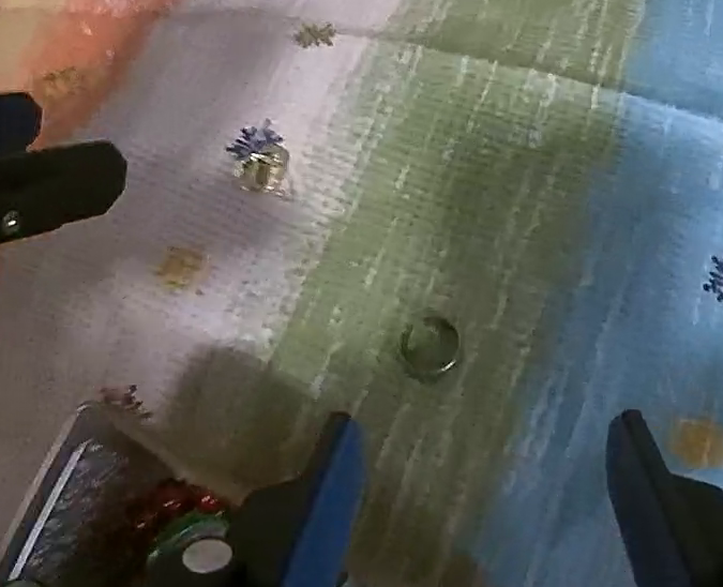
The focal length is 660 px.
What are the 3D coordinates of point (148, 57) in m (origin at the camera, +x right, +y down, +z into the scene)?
(-0.107, -0.111, 0.294)

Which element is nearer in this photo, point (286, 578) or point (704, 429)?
point (286, 578)

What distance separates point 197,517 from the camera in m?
0.196

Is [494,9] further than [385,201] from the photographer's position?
Yes

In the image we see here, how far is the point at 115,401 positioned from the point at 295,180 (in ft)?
0.353

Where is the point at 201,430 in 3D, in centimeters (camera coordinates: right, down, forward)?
(-5.7, 4.7, 22.2)

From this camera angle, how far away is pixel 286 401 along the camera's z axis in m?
0.220

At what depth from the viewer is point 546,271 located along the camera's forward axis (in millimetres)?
217

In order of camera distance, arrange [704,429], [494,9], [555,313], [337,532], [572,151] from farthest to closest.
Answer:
[494,9], [572,151], [555,313], [704,429], [337,532]

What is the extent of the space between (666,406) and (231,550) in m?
0.156

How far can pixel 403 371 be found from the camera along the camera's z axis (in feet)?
0.708

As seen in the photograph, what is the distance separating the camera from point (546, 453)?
0.195 metres

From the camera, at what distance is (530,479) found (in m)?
0.193

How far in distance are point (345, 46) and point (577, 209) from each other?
12.4cm

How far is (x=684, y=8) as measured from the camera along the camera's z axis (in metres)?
0.246

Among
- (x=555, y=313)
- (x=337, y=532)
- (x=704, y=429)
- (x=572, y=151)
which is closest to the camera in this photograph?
(x=337, y=532)

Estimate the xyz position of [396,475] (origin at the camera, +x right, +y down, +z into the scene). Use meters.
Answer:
(0.010, 0.058, 0.204)

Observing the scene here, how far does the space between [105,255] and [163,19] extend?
13.1cm

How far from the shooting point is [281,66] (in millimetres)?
274

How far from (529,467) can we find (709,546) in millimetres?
121

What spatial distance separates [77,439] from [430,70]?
7.52 inches

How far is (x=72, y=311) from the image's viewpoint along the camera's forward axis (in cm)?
24.5

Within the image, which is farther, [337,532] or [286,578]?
[337,532]
